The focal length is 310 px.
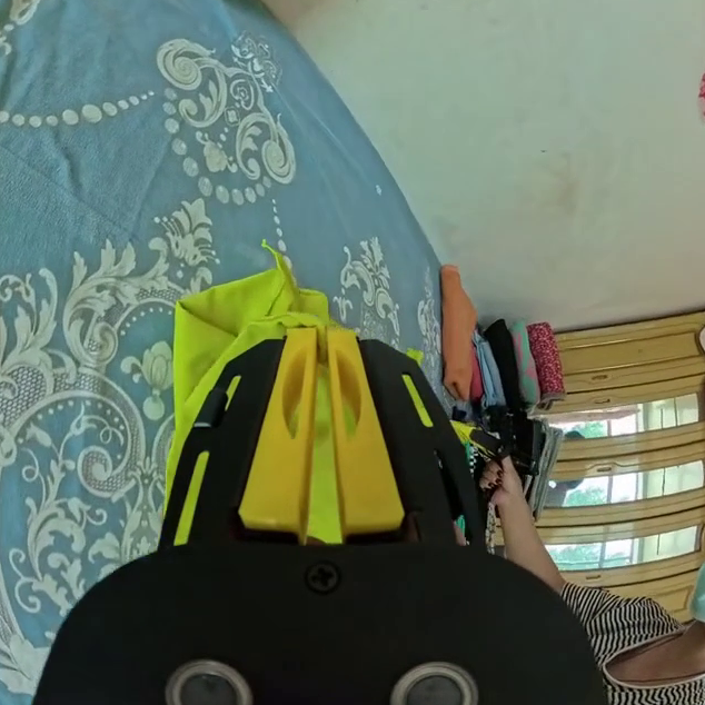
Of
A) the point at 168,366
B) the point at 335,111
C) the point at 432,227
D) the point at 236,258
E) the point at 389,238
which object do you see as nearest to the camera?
the point at 168,366

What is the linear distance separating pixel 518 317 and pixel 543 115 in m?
1.215

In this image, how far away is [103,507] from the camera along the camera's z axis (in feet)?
0.596

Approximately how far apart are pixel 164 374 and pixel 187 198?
7.37 inches

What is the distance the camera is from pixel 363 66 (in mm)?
550

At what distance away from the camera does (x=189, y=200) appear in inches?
11.11

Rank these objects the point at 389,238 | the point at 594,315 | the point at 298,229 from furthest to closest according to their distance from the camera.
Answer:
the point at 594,315 > the point at 389,238 > the point at 298,229

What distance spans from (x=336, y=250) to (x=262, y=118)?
0.843ft

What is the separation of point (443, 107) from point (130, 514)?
0.988 metres

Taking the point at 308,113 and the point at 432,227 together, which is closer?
the point at 308,113

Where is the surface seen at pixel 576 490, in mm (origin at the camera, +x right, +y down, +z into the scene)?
(1425, 865, 1593)

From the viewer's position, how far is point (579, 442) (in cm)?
167.0

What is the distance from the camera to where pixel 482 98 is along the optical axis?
23.93 inches

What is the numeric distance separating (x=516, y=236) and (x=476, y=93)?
0.635 metres

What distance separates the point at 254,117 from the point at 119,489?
0.496 metres

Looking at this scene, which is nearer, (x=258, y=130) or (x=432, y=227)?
(x=258, y=130)

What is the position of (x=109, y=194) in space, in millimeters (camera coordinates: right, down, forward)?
(-213, -141, 202)

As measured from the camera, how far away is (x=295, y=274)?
1.423ft

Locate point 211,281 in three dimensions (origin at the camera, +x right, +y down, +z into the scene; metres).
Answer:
(-0.149, -0.075, 0.306)

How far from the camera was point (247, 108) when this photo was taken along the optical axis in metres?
0.357

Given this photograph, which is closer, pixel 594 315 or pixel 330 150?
pixel 330 150

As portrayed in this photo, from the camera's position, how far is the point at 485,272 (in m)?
1.357

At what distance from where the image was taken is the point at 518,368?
4.890 feet
